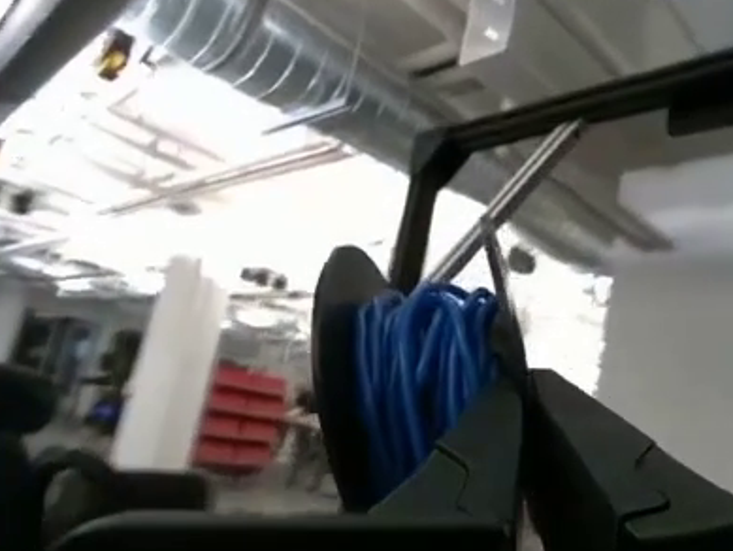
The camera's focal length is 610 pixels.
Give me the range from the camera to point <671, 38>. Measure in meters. approx. 1.7 metres
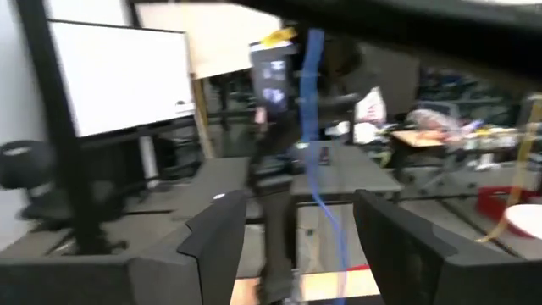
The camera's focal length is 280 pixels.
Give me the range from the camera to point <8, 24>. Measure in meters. approx. 2.2 metres
